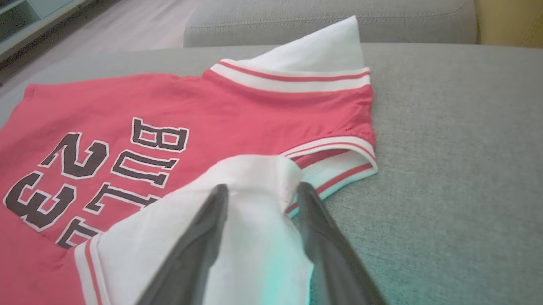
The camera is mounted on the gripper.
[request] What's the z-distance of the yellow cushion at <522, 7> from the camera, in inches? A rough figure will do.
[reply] It's 13 in away.
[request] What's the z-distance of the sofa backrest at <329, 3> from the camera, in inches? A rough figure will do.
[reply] It's 17 in away.
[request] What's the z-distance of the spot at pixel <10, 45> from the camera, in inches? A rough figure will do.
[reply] It's 60 in away.
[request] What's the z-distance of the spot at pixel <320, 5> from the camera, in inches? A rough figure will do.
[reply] It's 17 in away.
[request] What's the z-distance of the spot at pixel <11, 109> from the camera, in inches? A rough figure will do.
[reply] It's 13 in away.
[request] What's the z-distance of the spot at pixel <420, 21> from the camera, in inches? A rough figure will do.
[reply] It's 15 in away.
